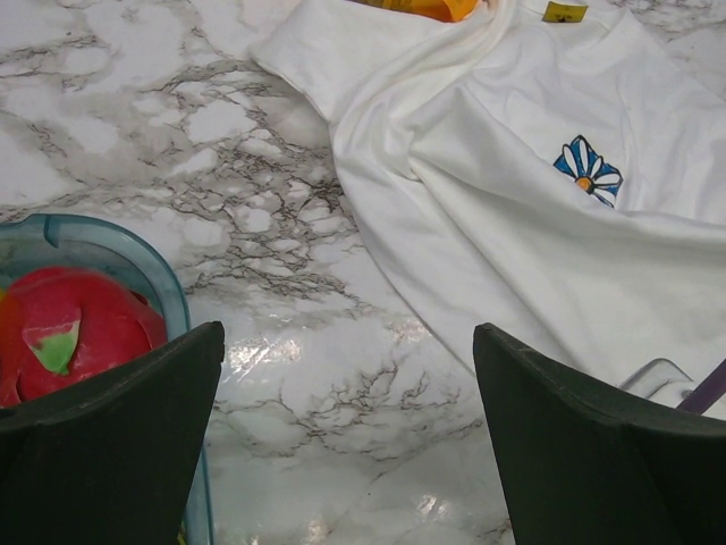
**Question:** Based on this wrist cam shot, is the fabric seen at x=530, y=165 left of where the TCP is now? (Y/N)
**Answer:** N

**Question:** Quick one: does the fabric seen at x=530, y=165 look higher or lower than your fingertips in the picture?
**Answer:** higher

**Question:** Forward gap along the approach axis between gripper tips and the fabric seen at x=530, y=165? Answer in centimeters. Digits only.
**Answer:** 21.6

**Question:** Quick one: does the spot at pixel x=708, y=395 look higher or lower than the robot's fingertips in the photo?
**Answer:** lower

